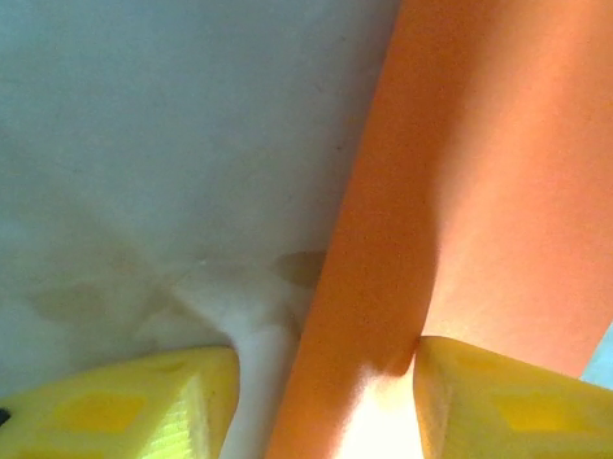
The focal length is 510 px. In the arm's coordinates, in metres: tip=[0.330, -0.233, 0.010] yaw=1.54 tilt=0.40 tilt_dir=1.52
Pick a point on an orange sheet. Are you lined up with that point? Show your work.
Orange sheet: at (557, 94)
Spot straight below the gripper: (317, 359)
Offset right in the image ≈ 0.043 m
Offset up in the image ≈ 0.046 m
Image right, in the arm's axes = (cos(yaw), sin(yaw)) = (cos(1.54), sin(1.54)) = (0.031, 1.000)
Image up, in the arm's axes = (-sin(yaw), cos(yaw)) = (-1.000, 0.031)
Move = offset right * image right + offset up * image up = 0.043 * (0.031, 1.000) + 0.046 * (-1.000, 0.031) = (-0.045, 0.044) m
New position = tip + move = (0.330, -0.233) + (-0.045, 0.044) = (0.285, -0.189) m
Length of the move = sqrt((-0.045)^2 + 0.044^2) = 0.063 m
Lined up (within 0.02 m)? 0.063 >= 0.02, so no
